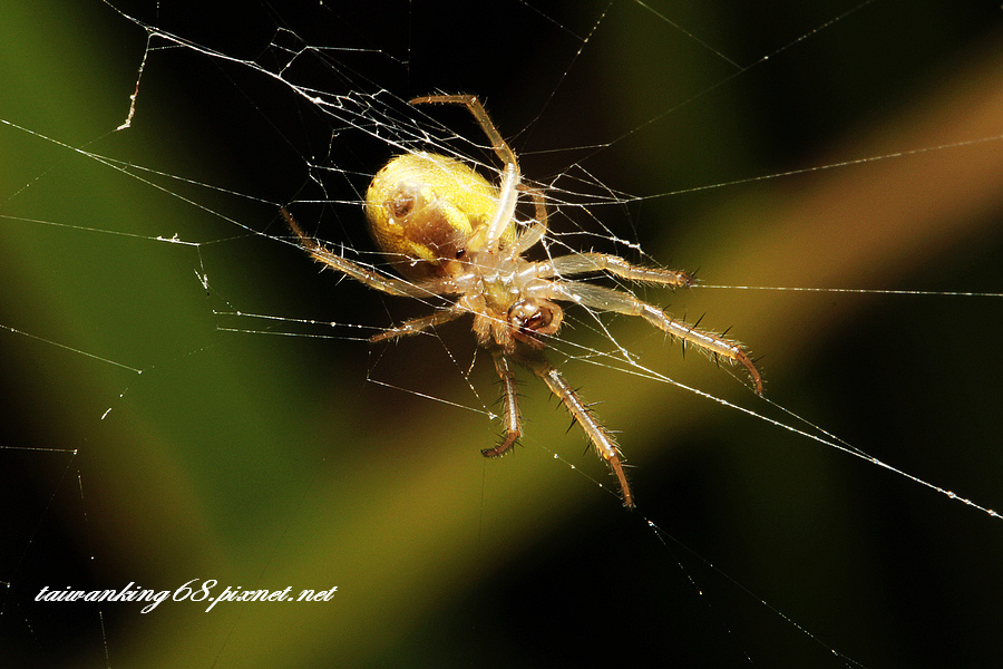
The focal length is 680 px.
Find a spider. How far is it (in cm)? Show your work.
Location: (498, 275)
Edge pixels: (371, 182), (759, 393)
Span in the image = sqrt((759 - 371)^2 + (393 - 182)^2) = 442 px
Actual span ≈ 1.2 cm
Distance = focal length * actual span / span in the image = 680 * 1.2 / 442 = 1.8 cm
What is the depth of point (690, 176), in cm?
2.0
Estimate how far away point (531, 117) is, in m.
0.02
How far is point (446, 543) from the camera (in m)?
0.02
